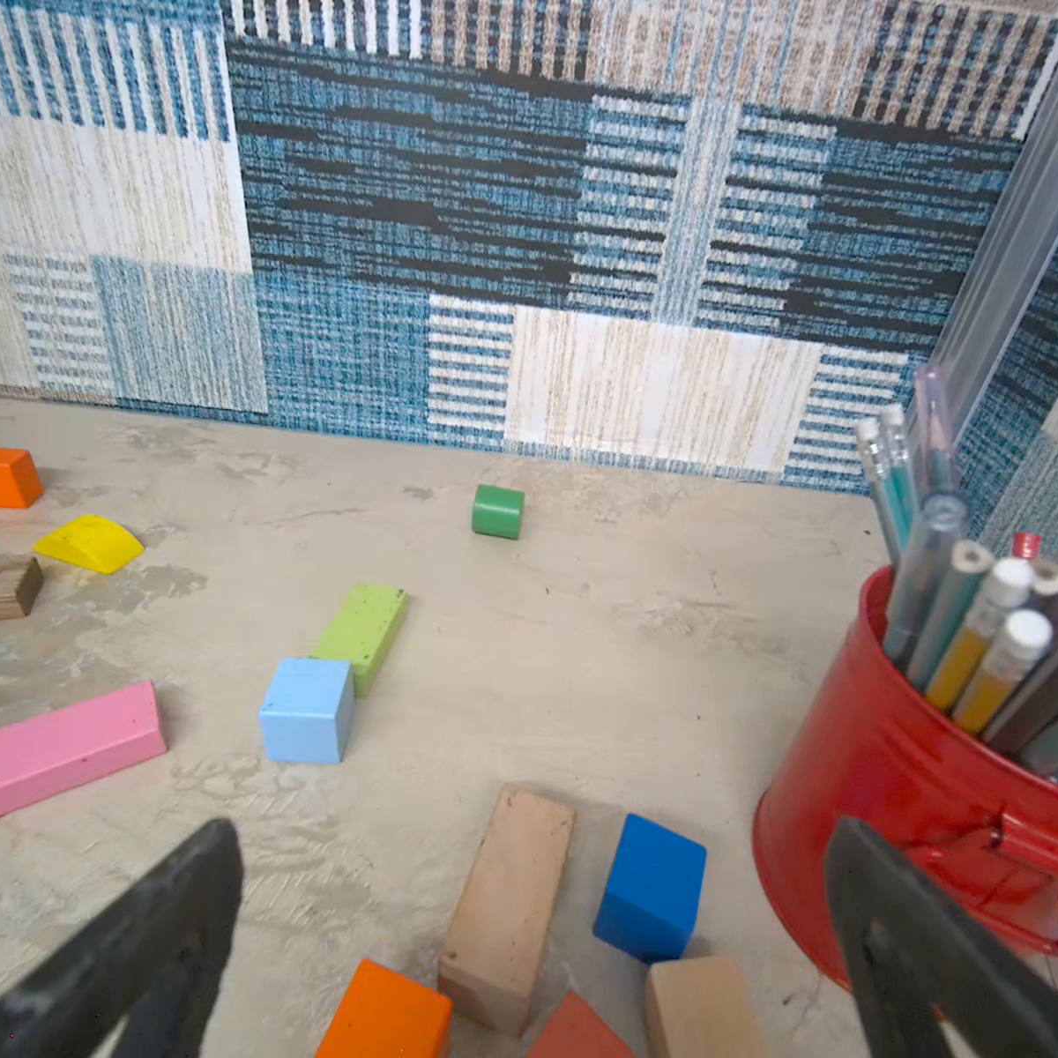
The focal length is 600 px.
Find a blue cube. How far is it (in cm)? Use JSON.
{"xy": [653, 883], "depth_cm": 20.1}
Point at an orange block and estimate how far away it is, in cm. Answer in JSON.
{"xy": [384, 1011], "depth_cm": 16.6}
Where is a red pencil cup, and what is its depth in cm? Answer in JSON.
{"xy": [984, 804], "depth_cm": 15.5}
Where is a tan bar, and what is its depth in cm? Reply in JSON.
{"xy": [503, 901], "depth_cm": 19.2}
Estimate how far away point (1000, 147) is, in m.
0.419
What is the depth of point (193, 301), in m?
0.492
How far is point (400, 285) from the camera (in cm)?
48.2
